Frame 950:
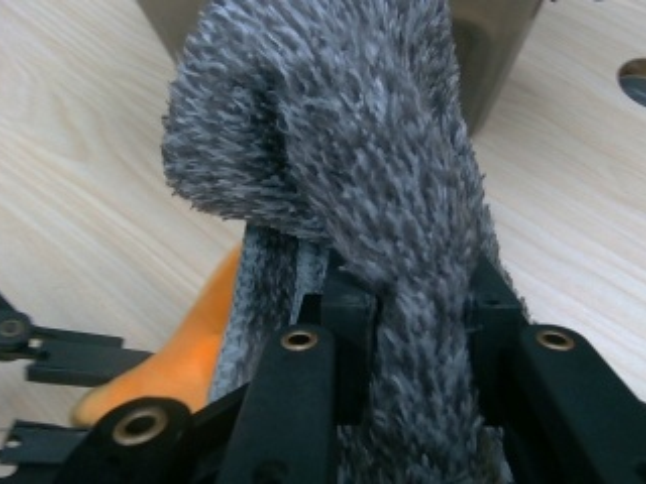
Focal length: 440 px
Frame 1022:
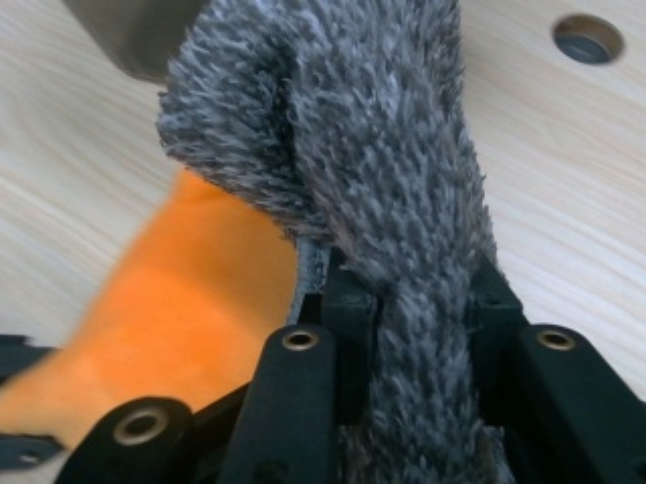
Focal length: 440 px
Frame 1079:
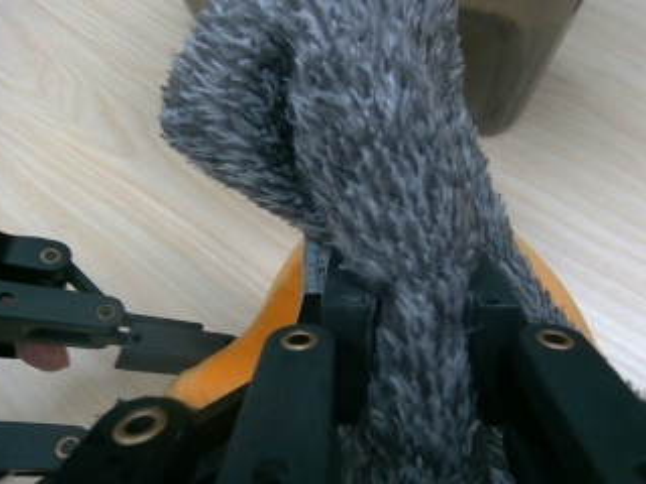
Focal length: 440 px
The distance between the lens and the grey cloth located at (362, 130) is 0.07 m.
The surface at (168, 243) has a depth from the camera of 0.26 m.
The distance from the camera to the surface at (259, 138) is 0.08 m.
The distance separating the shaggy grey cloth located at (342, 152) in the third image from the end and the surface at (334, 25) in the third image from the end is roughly 0.02 m.
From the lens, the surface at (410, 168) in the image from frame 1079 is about 0.07 m away.
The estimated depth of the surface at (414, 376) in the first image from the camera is 0.07 m.
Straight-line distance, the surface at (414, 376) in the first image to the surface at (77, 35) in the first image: 0.37 m.
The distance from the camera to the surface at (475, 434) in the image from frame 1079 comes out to 0.07 m.
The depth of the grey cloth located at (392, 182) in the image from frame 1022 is 0.07 m.
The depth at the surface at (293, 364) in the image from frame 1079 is 0.07 m.
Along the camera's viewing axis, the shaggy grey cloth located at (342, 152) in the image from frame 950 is 0.08 m out.
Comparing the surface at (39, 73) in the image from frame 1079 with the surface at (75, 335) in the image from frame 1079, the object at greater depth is the surface at (39, 73) in the image from frame 1079.
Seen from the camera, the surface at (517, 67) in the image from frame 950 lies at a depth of 0.29 m.
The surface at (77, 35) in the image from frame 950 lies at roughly 0.34 m from the camera.
